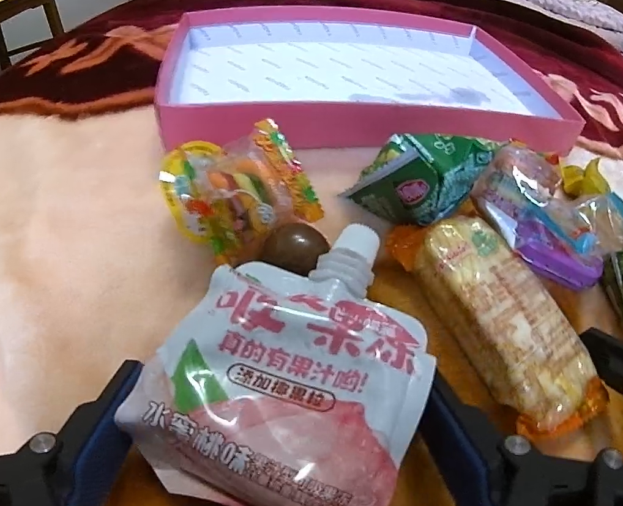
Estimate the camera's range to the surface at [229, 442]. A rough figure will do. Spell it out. Seven centimetres
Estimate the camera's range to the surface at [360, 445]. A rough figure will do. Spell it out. Eight centimetres
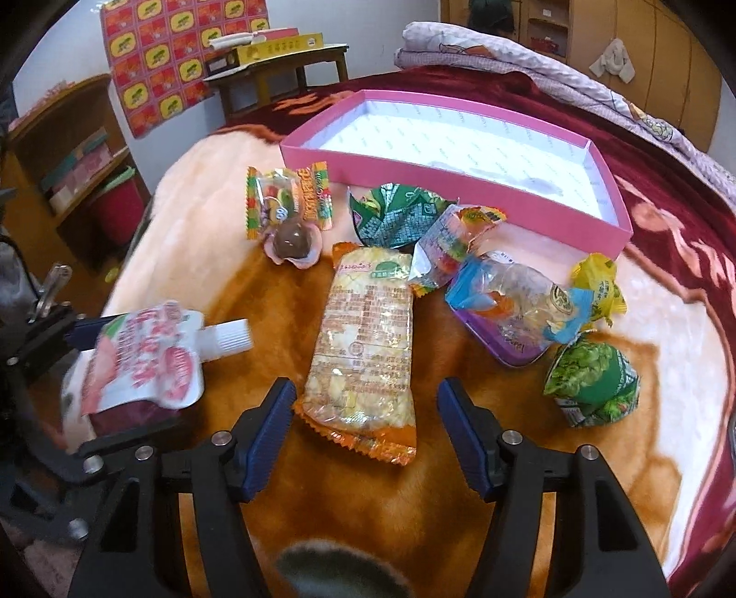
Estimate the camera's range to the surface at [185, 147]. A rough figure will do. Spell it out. Ninety-seven centimetres
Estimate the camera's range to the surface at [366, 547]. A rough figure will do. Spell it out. Nine centimetres
